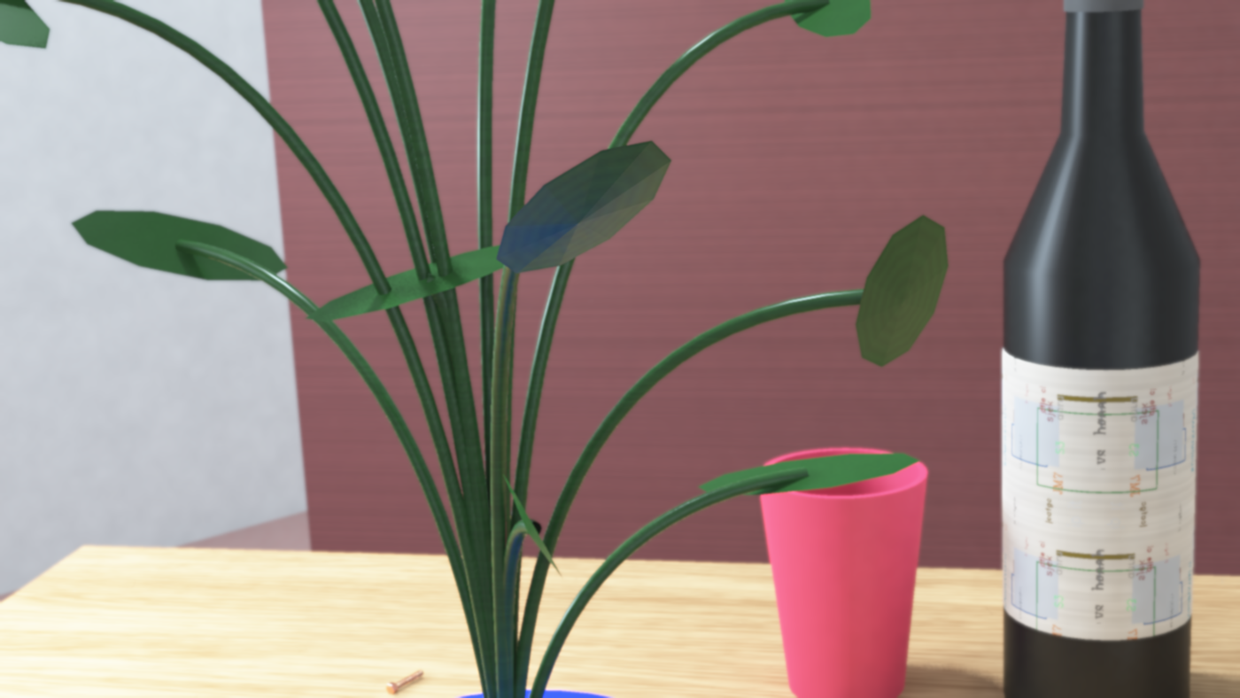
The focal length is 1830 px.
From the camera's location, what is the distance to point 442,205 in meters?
1.30

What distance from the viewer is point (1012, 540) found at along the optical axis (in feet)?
2.44

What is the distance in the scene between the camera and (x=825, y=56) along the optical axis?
1219 millimetres

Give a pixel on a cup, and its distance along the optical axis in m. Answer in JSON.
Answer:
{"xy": [846, 579], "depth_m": 0.747}

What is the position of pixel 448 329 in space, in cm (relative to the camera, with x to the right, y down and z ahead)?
(-4.5, -0.5, 47.7)

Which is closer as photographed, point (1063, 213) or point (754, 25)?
point (754, 25)

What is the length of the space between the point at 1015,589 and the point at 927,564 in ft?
1.79

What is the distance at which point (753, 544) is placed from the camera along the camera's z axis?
4.298ft

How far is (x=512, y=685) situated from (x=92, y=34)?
10.636 feet

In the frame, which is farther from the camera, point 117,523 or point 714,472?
point 117,523

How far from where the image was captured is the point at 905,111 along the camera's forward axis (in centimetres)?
121.7

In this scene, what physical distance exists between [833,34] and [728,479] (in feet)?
0.43

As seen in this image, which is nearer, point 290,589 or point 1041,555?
point 1041,555

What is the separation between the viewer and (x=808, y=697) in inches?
30.46

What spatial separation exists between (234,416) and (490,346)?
343.2 cm

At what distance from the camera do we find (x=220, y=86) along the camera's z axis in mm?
3700

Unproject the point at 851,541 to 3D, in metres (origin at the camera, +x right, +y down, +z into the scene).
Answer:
(0.094, 0.078, 0.741)

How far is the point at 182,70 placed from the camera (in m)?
3.64
